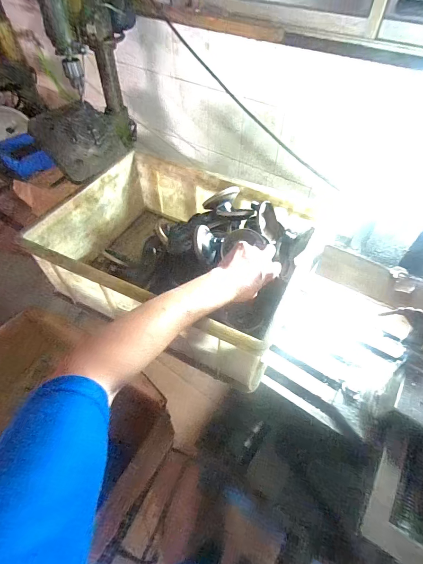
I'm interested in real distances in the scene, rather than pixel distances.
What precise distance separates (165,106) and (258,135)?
0.618 m

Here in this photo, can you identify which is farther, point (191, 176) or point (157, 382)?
point (157, 382)

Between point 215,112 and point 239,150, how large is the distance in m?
0.208

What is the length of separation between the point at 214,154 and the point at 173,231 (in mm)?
1235

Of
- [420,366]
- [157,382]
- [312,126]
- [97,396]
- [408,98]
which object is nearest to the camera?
[97,396]

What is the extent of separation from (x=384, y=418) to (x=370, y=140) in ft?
3.798

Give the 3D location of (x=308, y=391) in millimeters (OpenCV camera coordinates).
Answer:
(166, 188, 532)

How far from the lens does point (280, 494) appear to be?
601mm

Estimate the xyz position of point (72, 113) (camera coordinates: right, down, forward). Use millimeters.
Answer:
(-493, -598, 1099)

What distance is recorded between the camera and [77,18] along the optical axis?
892 millimetres

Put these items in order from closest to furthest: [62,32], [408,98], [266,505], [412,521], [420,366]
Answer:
1. [412,521]
2. [420,366]
3. [266,505]
4. [62,32]
5. [408,98]

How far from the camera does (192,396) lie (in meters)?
1.500

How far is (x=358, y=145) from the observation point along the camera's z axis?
1.265m

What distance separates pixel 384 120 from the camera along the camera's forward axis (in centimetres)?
113.4

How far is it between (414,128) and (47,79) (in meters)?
2.296

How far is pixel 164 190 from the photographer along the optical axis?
2.442 feet

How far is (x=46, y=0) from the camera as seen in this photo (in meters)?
0.853

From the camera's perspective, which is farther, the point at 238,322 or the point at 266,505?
the point at 266,505

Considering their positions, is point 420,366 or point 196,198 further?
point 196,198

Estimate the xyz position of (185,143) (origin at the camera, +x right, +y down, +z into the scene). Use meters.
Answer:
(-0.153, -0.808, 1.799)

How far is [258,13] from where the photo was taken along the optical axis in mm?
1296

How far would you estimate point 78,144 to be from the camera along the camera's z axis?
1.148 m

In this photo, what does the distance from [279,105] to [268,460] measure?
1323 mm
